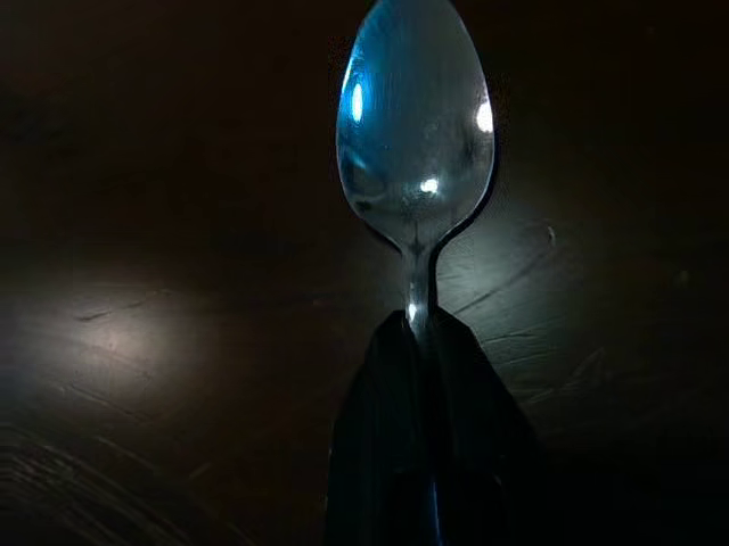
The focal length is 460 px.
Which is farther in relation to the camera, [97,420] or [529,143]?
[97,420]

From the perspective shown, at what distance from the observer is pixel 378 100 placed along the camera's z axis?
11.0 centimetres

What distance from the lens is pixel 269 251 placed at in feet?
0.443

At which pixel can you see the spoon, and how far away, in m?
(415, 126), 0.107 m

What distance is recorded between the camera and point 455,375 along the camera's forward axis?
0.265ft

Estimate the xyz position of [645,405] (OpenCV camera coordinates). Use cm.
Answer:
(5.9, 2.9, 9.9)

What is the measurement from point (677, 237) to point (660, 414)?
0.127 feet

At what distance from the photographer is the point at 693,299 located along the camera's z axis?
0.100 meters

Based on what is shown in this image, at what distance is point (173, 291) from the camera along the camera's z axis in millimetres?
146

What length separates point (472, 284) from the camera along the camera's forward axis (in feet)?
0.371

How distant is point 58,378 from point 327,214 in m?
0.108

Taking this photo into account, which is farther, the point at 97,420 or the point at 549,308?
the point at 97,420

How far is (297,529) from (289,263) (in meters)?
0.070

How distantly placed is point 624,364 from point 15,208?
0.210 metres

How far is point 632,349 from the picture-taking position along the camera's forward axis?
0.334 ft

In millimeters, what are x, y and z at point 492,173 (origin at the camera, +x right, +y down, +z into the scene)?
(29, -22, 108)

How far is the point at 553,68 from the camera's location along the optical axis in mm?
116
